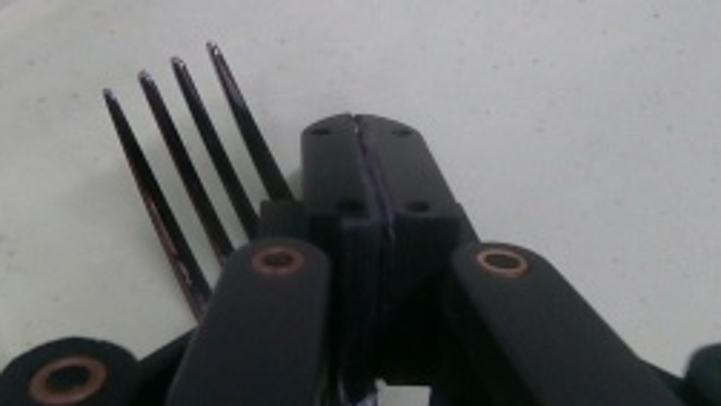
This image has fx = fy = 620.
Where in the image can you see the tines?
(184, 158)
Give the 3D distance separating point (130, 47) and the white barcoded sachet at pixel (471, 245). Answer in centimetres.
I can't spot any white barcoded sachet.
Tell me if point (470, 112) is beyond 20 cm from the camera.
No.
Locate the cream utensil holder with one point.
I can't answer that: there isn't a cream utensil holder in the photo.
